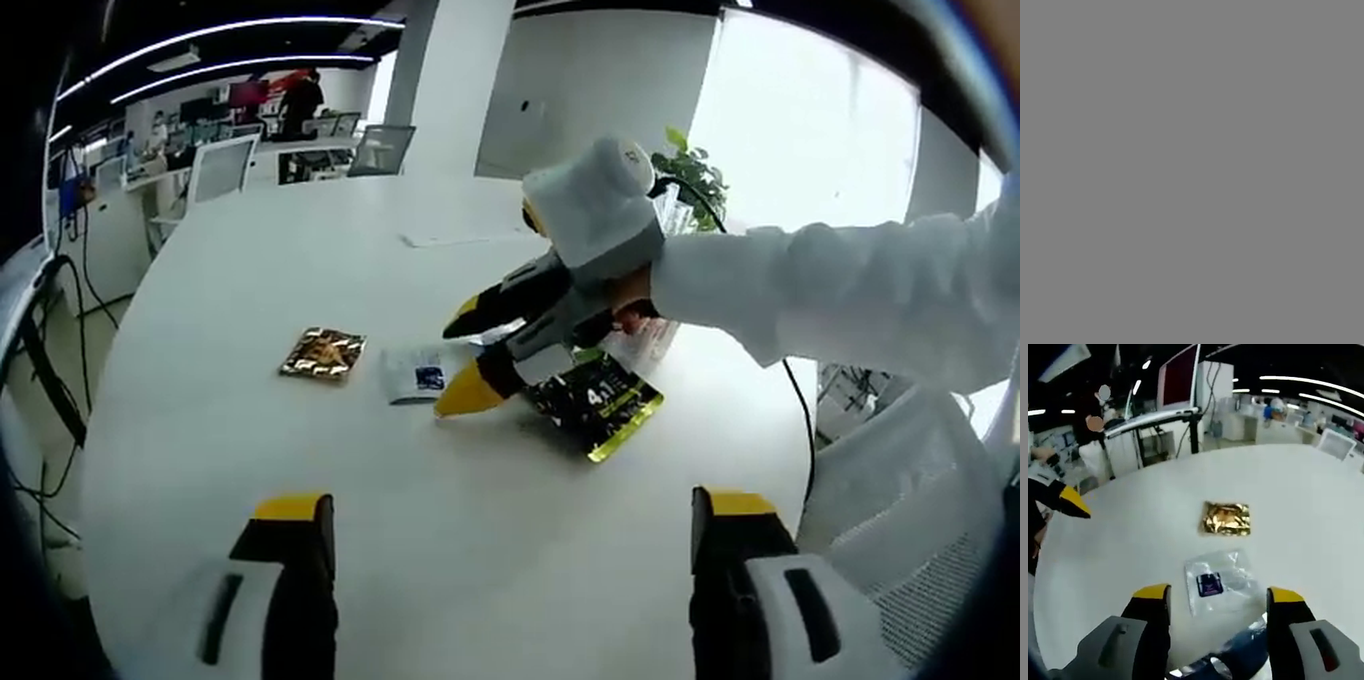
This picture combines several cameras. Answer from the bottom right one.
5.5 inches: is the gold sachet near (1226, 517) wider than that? No
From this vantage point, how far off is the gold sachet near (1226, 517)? ~7.7 inches
